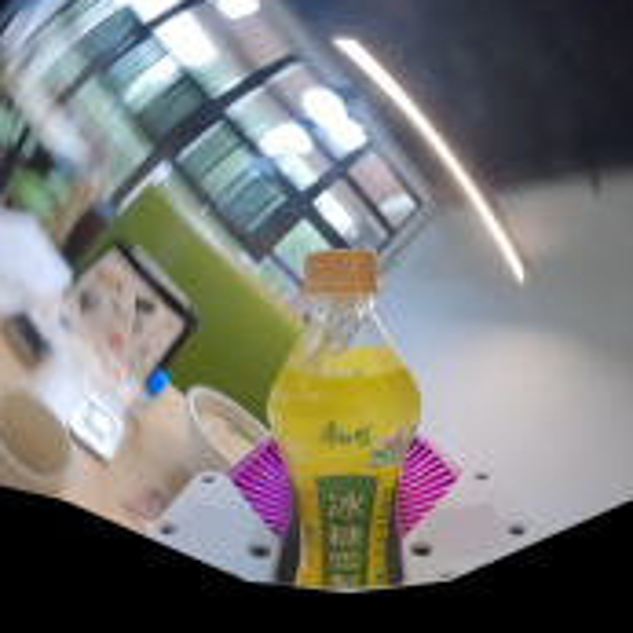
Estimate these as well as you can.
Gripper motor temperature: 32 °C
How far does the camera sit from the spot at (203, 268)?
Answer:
The camera is 104.4 cm from the spot at (203, 268).
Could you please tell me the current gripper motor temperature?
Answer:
32 °C
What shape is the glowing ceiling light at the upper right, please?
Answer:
A long, thin, curved strip.
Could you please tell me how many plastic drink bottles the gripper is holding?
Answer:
The gripper is holding one bottle.
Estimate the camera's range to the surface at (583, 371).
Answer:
Around 92.3 cm.
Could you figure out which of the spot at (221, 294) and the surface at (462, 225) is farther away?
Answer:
Farther: the surface at (462, 225)
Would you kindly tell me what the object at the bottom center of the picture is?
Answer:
It is a bottle of yellow drink with an orange-brown cap.
